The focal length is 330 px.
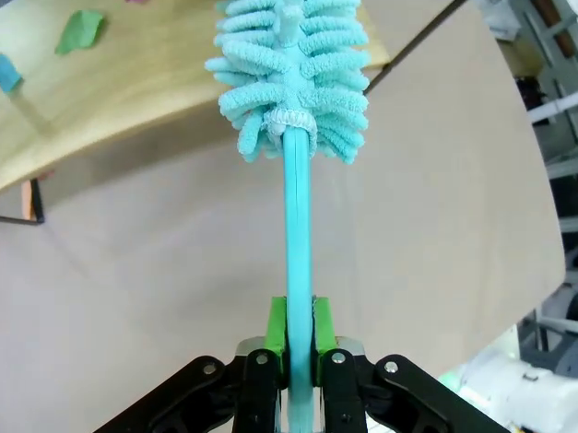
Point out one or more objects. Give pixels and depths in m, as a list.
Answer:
- teal microfiber duster (290, 78): 0.121 m
- green scrap (81, 30): 0.213 m

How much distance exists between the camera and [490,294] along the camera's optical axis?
45.8cm

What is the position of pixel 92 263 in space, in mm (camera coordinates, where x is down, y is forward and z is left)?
(56, 350, 235)

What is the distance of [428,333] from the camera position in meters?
0.430

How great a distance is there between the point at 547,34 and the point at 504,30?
3.394 feet

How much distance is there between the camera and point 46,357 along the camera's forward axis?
32.5cm

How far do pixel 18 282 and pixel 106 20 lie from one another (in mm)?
333

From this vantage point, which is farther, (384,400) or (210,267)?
(210,267)

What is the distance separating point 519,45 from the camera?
165.6 cm

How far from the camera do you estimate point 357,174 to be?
42.4 cm

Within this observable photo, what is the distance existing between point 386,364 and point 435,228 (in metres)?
0.388

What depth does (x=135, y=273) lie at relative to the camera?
361 mm

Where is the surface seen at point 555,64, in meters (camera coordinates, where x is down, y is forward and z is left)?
(-1.305, 1.955, -2.238)

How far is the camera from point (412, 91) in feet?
1.488

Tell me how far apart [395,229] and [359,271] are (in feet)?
0.249

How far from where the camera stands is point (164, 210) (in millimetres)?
373

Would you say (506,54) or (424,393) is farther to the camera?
(506,54)

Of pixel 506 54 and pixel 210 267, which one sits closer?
pixel 210 267
